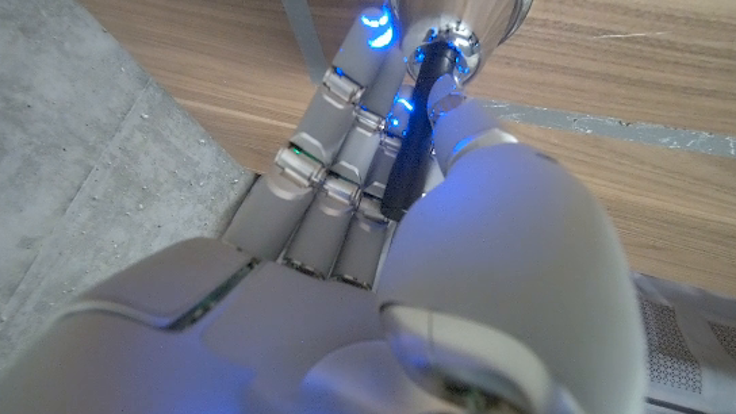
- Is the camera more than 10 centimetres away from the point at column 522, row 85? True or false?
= True.
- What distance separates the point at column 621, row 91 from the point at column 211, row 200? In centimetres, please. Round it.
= 51
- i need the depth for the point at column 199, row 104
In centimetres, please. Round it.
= 38
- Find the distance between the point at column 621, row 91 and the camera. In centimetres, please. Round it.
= 18
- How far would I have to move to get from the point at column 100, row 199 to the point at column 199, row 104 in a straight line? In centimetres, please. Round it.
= 14
